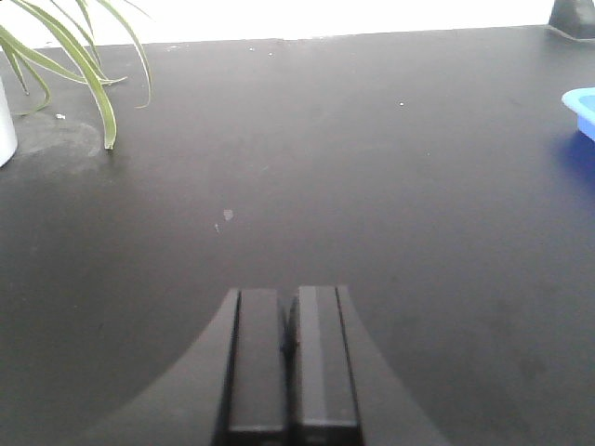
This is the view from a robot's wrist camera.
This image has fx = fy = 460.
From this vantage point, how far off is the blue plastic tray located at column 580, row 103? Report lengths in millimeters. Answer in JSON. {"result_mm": 457}
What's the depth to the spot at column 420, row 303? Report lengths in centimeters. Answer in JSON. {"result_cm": 29.3}
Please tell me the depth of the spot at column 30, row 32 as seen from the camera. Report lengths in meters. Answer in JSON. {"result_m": 0.774}
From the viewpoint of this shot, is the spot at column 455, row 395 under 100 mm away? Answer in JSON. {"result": false}
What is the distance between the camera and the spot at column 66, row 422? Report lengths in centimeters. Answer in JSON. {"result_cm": 23.7}
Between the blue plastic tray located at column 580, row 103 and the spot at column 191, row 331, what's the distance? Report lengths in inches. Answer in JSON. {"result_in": 16.8}
